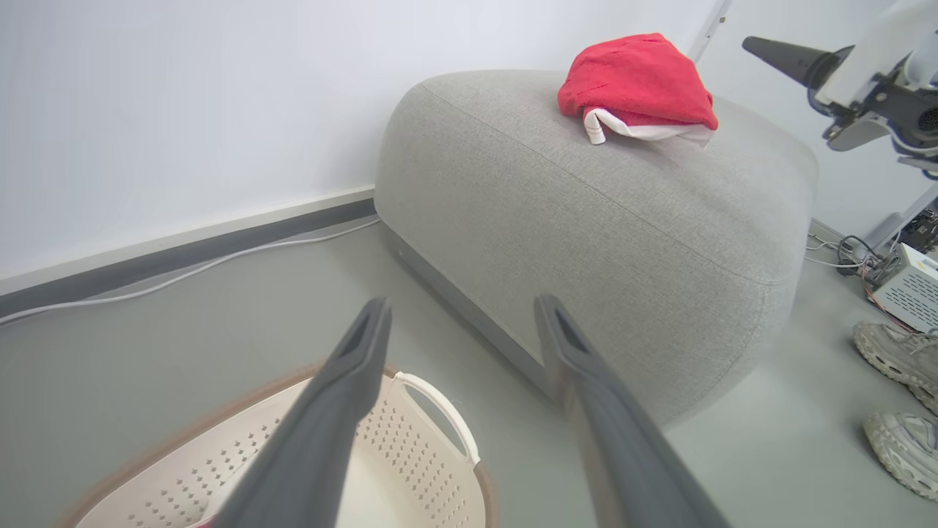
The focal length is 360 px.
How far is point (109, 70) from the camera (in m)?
0.37
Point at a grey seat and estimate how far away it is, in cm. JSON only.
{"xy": [646, 228], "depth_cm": 34.5}
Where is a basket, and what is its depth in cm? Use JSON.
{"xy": [418, 485], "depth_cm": 36.5}
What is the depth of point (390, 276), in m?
0.67
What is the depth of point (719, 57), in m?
1.21
